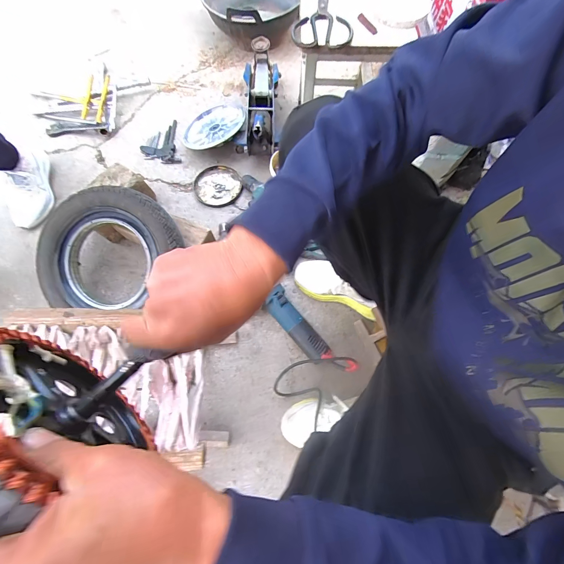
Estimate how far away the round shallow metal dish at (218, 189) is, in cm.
89.4
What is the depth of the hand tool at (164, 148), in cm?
94.8
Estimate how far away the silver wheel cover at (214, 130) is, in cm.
91.0
